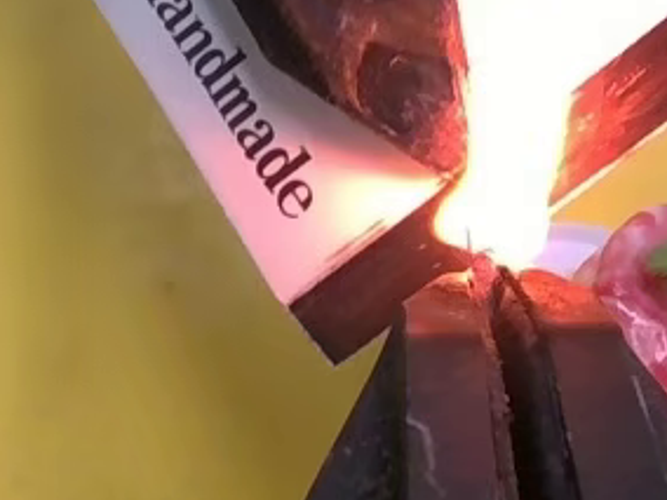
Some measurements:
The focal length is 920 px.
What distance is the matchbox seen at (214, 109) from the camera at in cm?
Close to 13.6 cm.

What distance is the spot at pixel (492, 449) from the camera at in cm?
Close to 6.8 cm.

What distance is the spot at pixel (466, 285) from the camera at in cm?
Close to 9.8 cm.

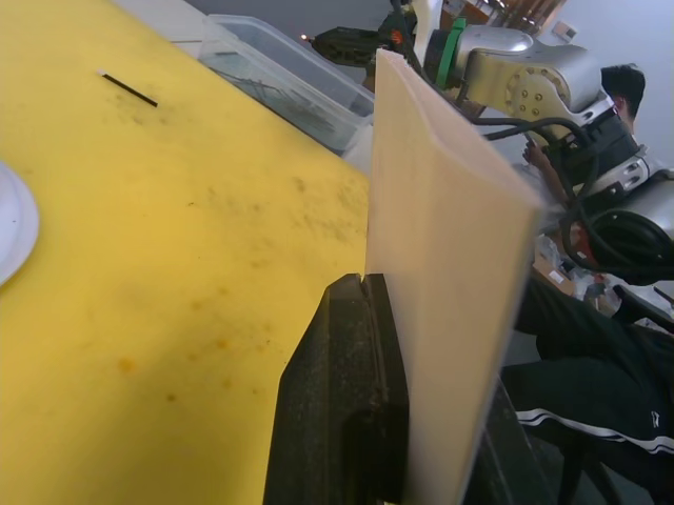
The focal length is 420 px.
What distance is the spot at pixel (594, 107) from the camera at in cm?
Close to 32.6 cm.

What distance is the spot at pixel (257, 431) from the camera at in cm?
Close to 17.2 cm.

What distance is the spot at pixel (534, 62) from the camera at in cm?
Close to 32.4 cm.

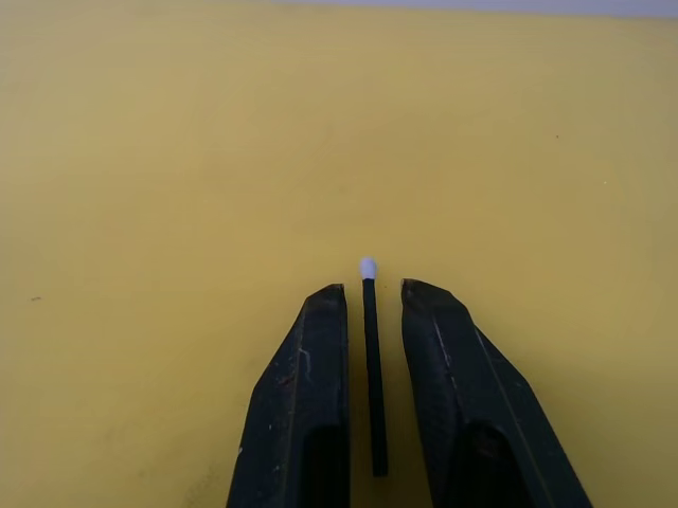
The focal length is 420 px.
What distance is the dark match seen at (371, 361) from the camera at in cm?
Close to 9.0 cm.

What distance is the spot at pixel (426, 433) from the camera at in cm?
Close to 7.4 cm.

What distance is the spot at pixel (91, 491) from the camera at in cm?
Close to 7.6 cm.

